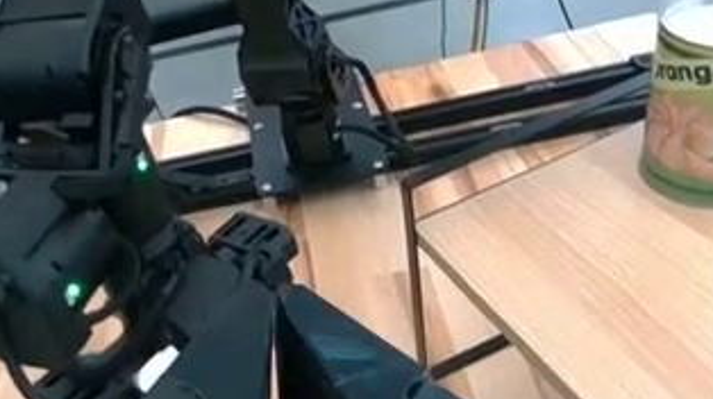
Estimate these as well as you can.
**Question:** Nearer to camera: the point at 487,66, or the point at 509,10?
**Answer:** the point at 487,66

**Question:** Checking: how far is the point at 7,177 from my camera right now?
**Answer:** 32.1 centimeters

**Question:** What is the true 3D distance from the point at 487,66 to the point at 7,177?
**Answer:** 61.9 centimeters

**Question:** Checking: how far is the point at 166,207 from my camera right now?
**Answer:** 38.6 centimeters

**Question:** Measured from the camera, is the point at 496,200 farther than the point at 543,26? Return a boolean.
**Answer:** false

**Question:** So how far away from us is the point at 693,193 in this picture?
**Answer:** 43.7 centimeters

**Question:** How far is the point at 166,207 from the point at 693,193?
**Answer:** 28.3 centimeters

